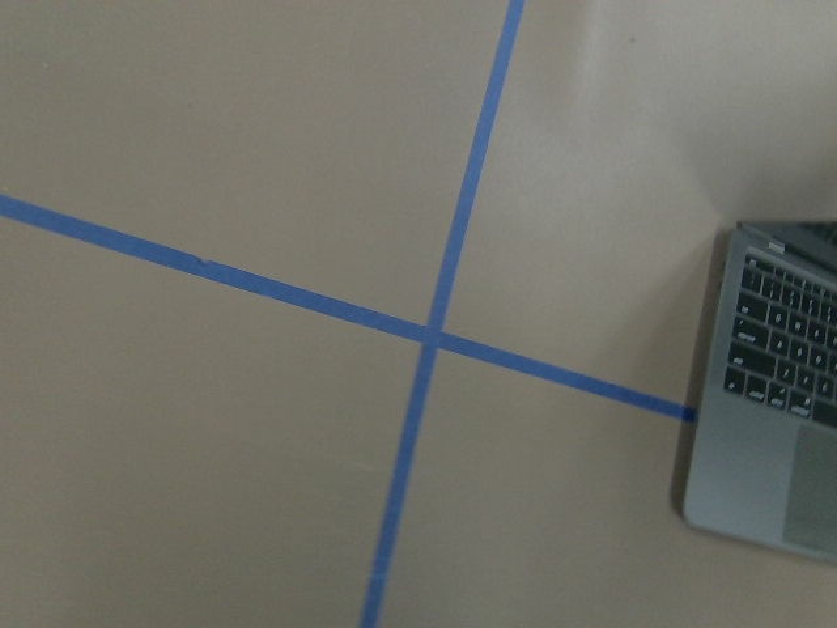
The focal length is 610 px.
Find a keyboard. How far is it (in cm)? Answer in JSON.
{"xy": [782, 346], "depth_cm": 44.5}
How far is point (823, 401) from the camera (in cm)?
45.3
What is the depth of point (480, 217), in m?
0.385
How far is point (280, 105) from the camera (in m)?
0.352
